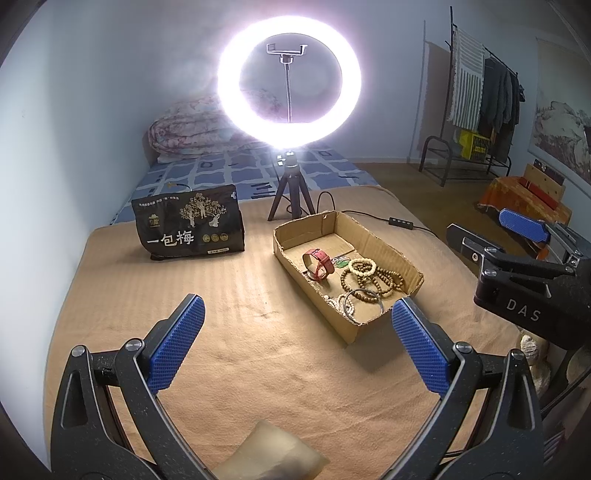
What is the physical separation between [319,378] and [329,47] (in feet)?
1.729

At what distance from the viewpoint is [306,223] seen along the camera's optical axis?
0.481m

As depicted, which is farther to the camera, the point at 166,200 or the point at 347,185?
the point at 347,185

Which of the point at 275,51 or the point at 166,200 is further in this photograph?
the point at 166,200

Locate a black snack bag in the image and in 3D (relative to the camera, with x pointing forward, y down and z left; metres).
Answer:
(188, 229), at (0.430, -0.007, 0.219)

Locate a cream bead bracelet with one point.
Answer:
(364, 266)

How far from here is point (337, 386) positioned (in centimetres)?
25.5

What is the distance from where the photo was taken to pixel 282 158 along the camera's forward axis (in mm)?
447

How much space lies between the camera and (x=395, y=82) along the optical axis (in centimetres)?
149.8

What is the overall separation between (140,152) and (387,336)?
120.1 centimetres

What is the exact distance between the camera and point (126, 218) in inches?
23.88

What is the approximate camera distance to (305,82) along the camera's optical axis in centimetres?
139.6

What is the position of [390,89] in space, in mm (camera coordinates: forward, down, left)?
(1541, -1219, -800)

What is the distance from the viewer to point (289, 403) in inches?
9.29

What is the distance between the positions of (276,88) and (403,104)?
115.3cm

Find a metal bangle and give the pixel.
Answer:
(362,301)

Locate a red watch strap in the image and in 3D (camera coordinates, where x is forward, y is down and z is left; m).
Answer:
[323, 261], at (0.377, 0.048, -0.045)

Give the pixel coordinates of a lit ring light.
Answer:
(290, 85)

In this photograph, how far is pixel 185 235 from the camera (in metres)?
0.431

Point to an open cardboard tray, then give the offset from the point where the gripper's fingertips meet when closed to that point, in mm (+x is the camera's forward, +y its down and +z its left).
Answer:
[314,292], offset (199, 53, -27)

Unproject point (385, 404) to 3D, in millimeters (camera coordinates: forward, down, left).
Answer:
(225, 232, -120)

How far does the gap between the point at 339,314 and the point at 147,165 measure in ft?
3.816

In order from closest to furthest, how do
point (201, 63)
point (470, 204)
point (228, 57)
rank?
point (228, 57)
point (201, 63)
point (470, 204)
